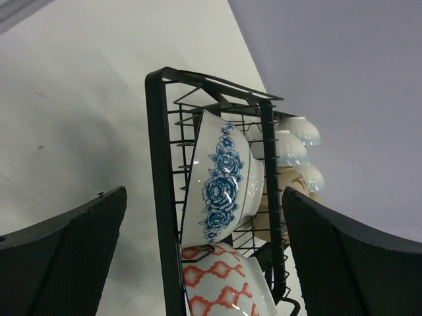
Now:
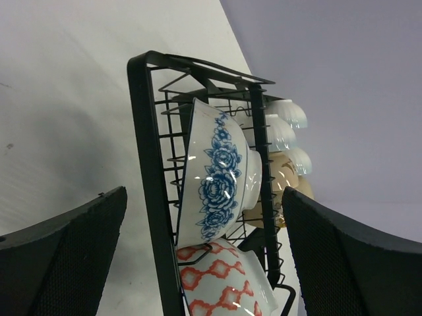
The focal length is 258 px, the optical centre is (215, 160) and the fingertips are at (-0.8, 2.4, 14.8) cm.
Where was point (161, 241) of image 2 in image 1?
[167, 240]
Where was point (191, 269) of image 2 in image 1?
[194, 268]
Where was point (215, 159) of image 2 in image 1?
[219, 164]
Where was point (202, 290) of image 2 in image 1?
[202, 287]
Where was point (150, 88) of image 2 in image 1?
[163, 100]
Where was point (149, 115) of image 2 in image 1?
[162, 123]
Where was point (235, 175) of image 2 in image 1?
[236, 179]
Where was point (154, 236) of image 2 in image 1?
[161, 235]
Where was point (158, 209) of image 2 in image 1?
[165, 209]
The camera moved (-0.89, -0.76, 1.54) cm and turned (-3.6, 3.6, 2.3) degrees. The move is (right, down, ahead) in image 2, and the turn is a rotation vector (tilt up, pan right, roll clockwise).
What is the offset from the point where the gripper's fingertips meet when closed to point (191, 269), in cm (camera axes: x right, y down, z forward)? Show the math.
Match in image 1: (194, 268)
Lens distortion: small
With the camera's turn undone = (194, 268) rotated by (3.6, -3.6, -2.3) degrees = (182, 251)
Shift in y = 251 - 269 = -18 px
Pixels from centre = 251 - 160 = 91 px
Depth = (focal length * move down - pixels from centre * move ahead) / shift = (258 * (-0.76) - 91 * 1.54) / (-18) = (-196.08 - 140.14) / (-18) = -336.22 / (-18) = 18.7 cm
Right of the camera = (x - centre x) * depth / focal length = (191 - 215) * 18.7 / 258 = -1.7 cm
Down from the camera = (y - centre y) * depth / focal length = (269 - 160) * 18.7 / 258 = 7.9 cm
Offset = (right, down, depth) - fingertips = (-1.7, 7.9, 18.7) - (-0.8, 2.4, 14.8) = (-0.9, 5.5, 3.9) cm
Would closing now pinch that exact spot? no
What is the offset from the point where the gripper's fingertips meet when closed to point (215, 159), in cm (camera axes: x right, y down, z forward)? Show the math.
Match in image 1: (219, 164)
Lens distortion: small, but the shift is too small to rely on once the turn is undone
Depth ≈ 16.0 cm
Right of the camera = (x - centre x) * depth / focal length = (215 - 215) * 16.0 / 258 = 0.0 cm
Down from the camera = (y - centre y) * depth / focal length = (159 - 160) * 16.0 / 258 = -0.1 cm
Offset = (right, down, depth) - fingertips = (0.0, -0.1, 16.0) - (-0.8, 2.4, 14.8) = (0.8, -2.5, 1.2) cm
Would closing now pinch that exact spot? no
